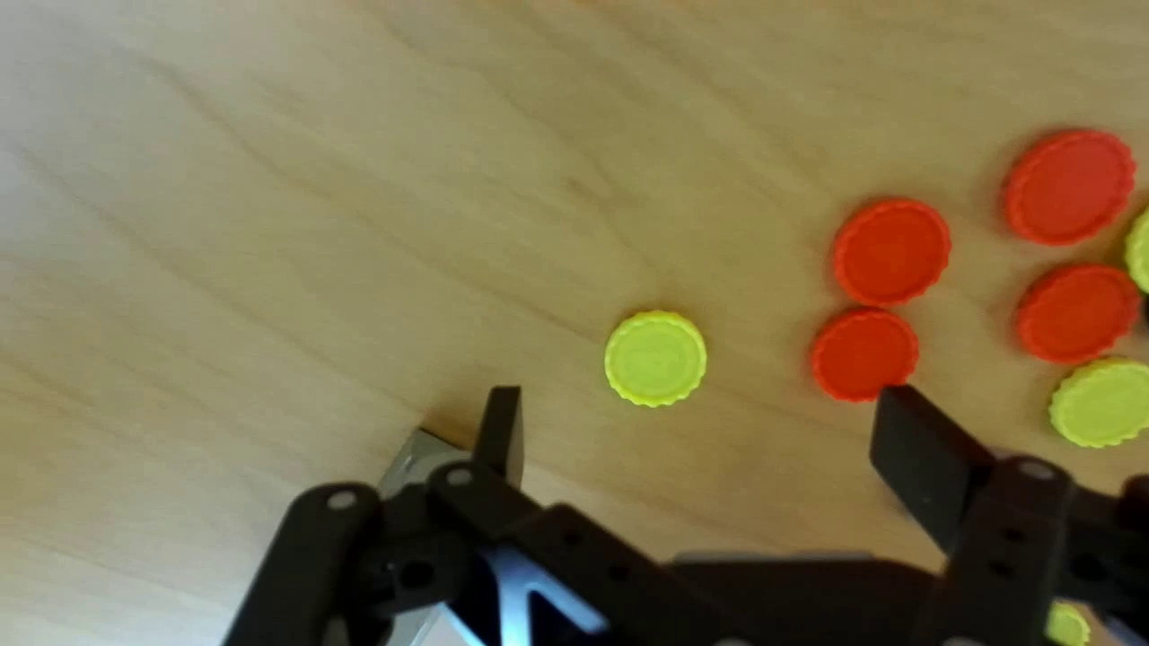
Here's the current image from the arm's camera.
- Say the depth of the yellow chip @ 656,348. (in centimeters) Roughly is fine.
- The yellow chip @ 656,348 sits about 20 cm away.
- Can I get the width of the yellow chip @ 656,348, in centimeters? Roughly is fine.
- That'd be about 3 cm.
